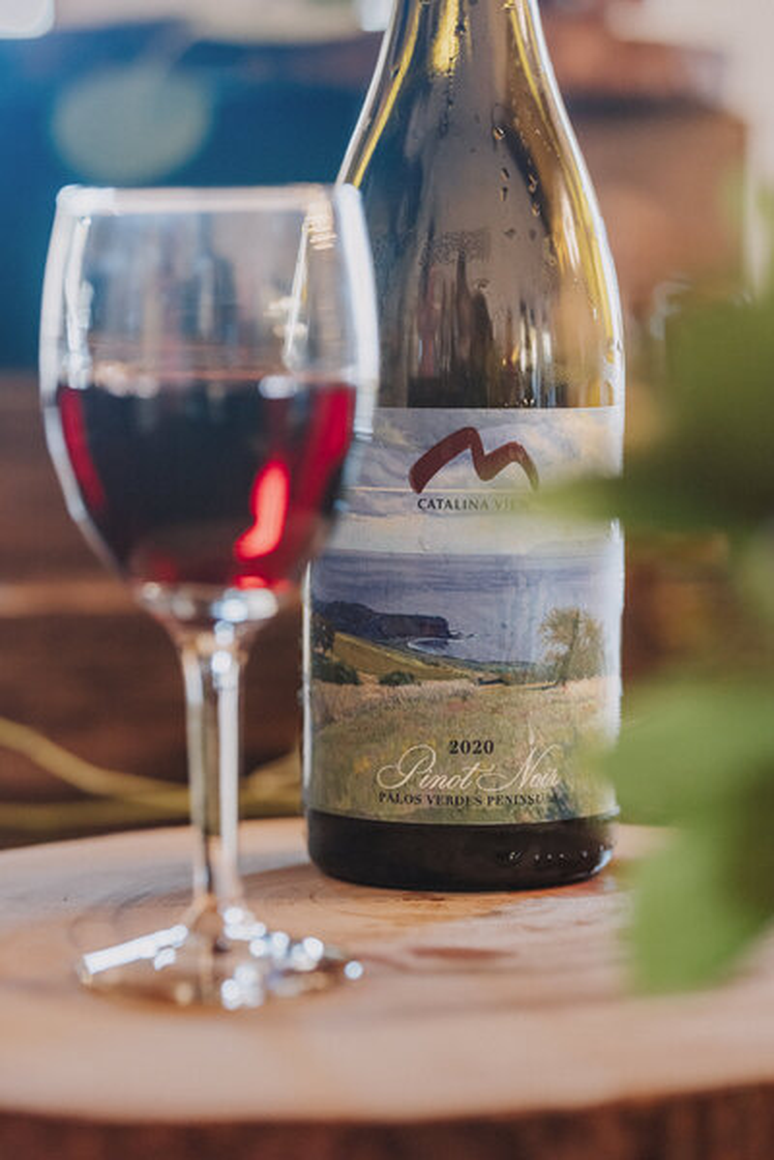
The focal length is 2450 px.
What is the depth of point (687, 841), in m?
0.326
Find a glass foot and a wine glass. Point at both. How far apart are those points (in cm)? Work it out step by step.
Glass foot: pixel (217, 965), depth ≈ 57.8 cm
Wine glass: pixel (209, 488), depth ≈ 55.3 cm
Difference across the image ≈ 11.2 cm
Depth difference = 57.8 − 55.3 = 2.5 cm
Total distance = √(difference across the image² + depth difference²) = √(11.2² + 2.5²) = 11.5 cm
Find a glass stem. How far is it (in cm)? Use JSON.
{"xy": [213, 764], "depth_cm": 58.3}
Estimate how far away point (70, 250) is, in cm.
56.9
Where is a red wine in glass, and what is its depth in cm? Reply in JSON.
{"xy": [208, 474], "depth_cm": 55.2}
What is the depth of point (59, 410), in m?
0.571
